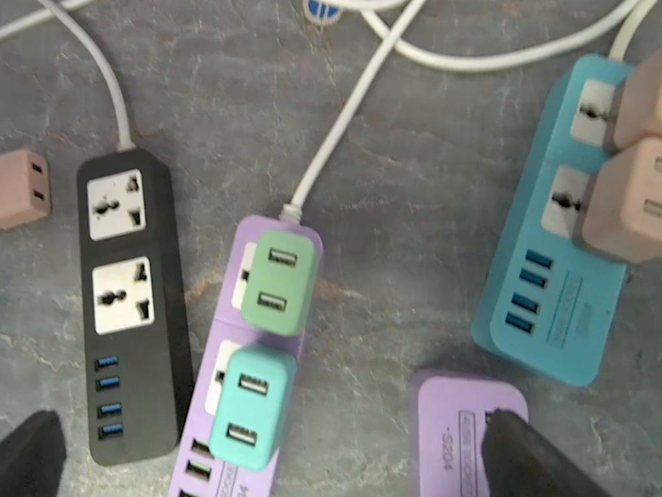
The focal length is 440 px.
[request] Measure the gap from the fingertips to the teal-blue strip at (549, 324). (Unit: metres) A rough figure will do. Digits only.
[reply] 0.18
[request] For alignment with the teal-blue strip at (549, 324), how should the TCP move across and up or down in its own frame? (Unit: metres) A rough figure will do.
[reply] 0.13 to the right, 0.06 down
